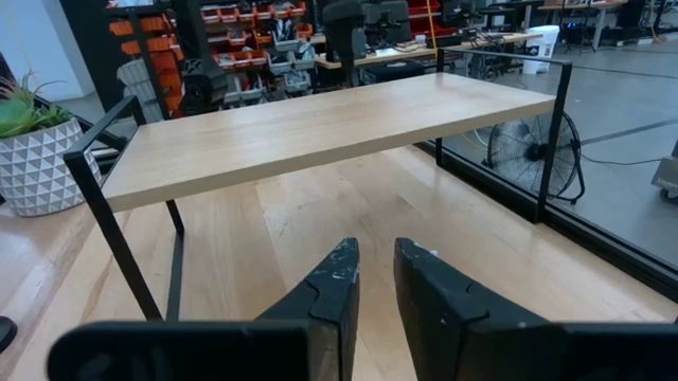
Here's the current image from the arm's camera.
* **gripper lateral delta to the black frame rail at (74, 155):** Left 17.7 cm
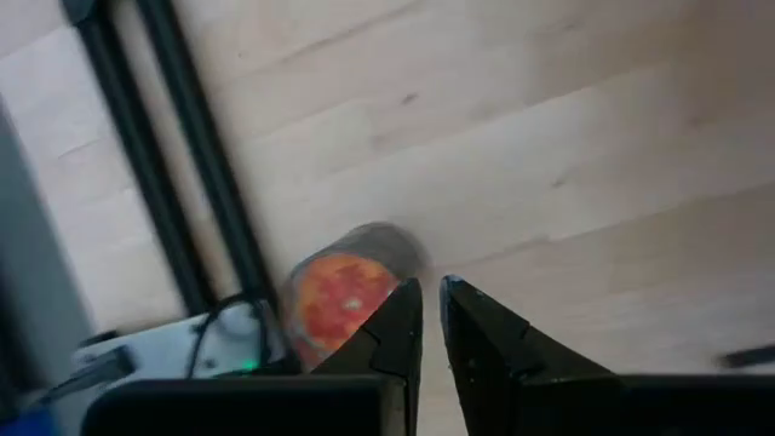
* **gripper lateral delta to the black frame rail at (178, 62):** Left 16.4 cm
